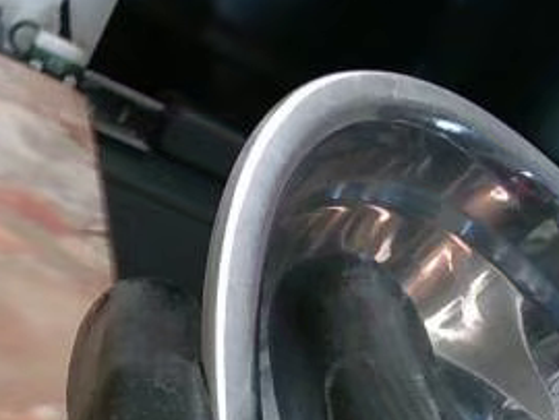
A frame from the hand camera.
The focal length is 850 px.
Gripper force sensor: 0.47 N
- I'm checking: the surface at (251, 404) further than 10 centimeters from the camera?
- Nope.
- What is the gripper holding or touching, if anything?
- The gripper has its dark fingers on either side of the rim of a shiny, bowl-like metallic object.
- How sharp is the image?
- Somewhat blurry and low resolution.
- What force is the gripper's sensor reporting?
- The gripper's force sensor reports 0.47 N.
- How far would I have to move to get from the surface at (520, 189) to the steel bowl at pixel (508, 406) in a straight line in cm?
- Approximately 4.5 centimeters.
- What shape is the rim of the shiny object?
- The rim is curved and rounded.
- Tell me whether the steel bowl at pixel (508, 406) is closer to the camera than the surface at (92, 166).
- Yep.
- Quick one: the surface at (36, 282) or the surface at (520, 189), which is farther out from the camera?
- The surface at (36, 282).
